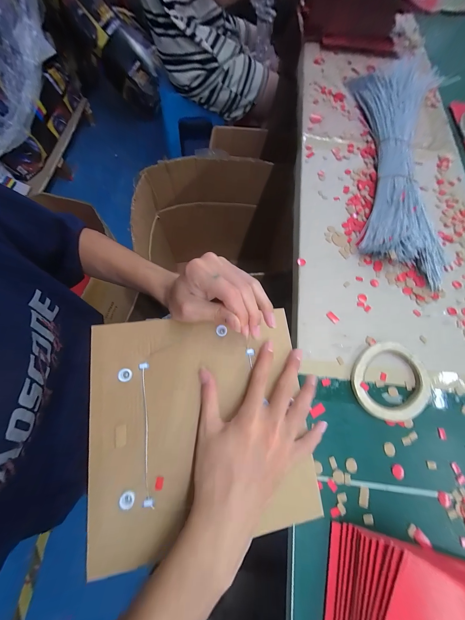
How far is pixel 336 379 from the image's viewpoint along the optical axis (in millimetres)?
288

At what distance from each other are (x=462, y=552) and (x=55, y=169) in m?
2.152

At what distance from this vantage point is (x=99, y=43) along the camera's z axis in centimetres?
138.6

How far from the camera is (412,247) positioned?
0.331 metres

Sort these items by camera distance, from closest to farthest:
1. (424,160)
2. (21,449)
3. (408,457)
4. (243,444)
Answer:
(243,444) → (21,449) → (408,457) → (424,160)

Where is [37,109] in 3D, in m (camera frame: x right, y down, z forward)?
(-1.149, -1.179, 1.216)

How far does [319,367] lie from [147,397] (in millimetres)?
226

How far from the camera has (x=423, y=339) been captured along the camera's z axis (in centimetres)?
31.1

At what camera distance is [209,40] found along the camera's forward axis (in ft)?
2.381

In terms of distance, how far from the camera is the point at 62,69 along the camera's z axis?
4.295 feet

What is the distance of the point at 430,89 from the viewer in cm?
47.9

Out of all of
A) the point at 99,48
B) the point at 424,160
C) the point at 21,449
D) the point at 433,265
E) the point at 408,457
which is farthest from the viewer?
the point at 99,48

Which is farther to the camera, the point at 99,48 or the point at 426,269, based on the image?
the point at 99,48

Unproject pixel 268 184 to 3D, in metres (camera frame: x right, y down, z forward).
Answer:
(0.133, -0.456, 0.753)

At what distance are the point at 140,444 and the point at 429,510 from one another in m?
0.343

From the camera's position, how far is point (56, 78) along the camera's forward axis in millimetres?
1330

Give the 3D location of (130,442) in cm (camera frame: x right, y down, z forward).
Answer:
(-9.9, 12.8, 20.0)

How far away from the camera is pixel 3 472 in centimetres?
18.7

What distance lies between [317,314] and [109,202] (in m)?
1.830

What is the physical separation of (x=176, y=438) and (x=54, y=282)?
0.799 feet

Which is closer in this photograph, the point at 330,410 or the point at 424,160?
the point at 330,410

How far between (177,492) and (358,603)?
0.208 m

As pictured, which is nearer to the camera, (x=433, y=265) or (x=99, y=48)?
(x=433, y=265)
